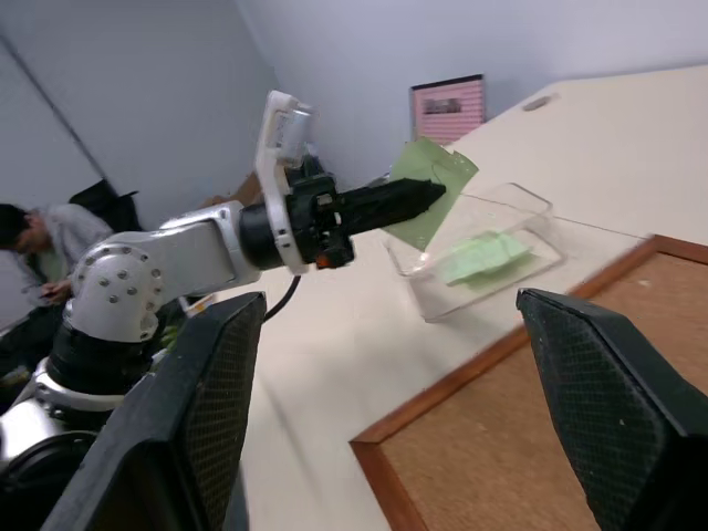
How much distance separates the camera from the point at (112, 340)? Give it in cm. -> 26 centimetres
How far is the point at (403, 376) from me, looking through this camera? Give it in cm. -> 34 centimetres
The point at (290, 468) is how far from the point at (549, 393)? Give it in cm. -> 27 centimetres
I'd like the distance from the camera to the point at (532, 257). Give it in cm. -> 38 centimetres
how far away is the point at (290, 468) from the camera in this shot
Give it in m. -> 0.31 metres
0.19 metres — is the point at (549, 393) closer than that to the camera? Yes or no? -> yes
